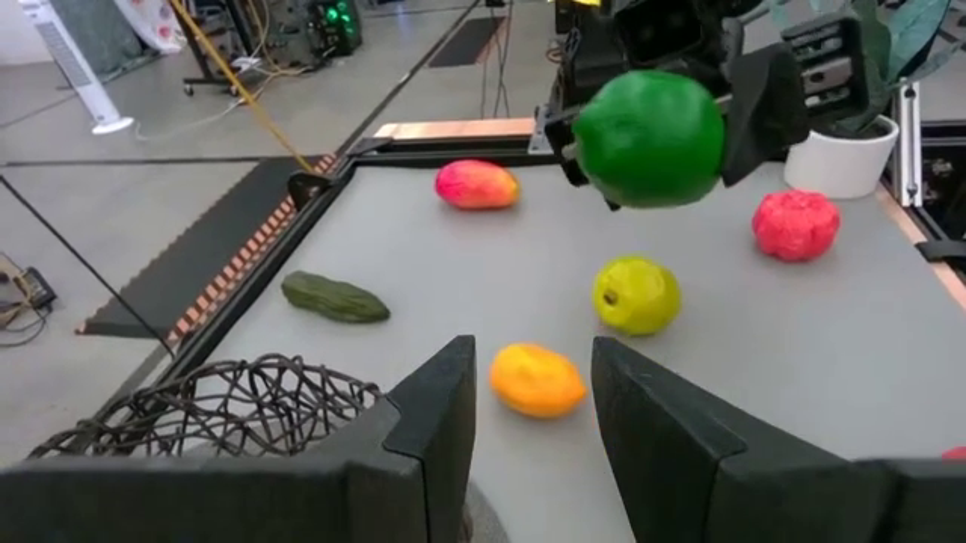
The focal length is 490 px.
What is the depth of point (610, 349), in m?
0.10
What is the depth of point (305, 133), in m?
3.18
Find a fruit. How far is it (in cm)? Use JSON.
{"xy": [636, 285], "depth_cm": 41.2}
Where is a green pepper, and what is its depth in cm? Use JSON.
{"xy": [649, 125], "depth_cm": 22.3}
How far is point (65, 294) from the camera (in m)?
2.14
